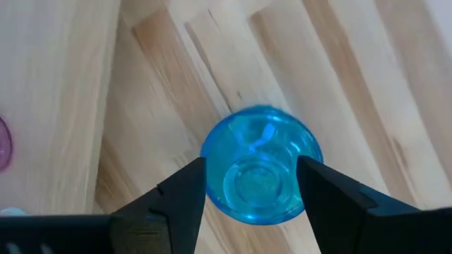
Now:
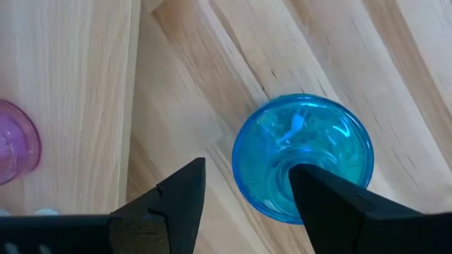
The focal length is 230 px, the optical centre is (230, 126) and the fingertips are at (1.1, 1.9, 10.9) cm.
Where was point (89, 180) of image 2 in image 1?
[59, 182]
